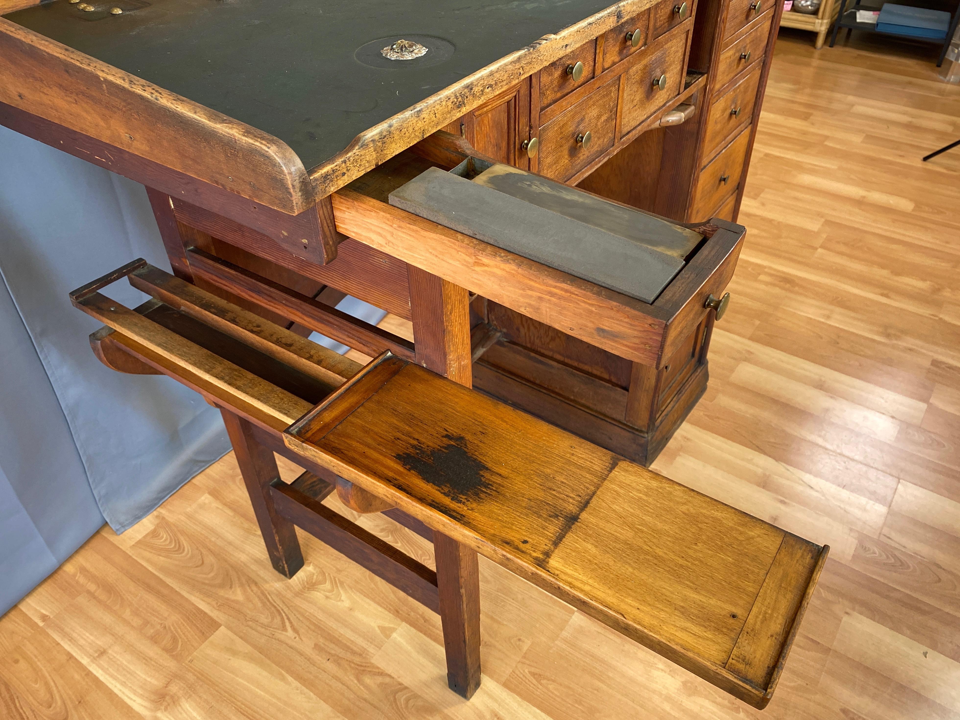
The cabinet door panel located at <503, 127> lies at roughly 1.4 meters from the camera.
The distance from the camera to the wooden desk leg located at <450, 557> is 1.3 meters.
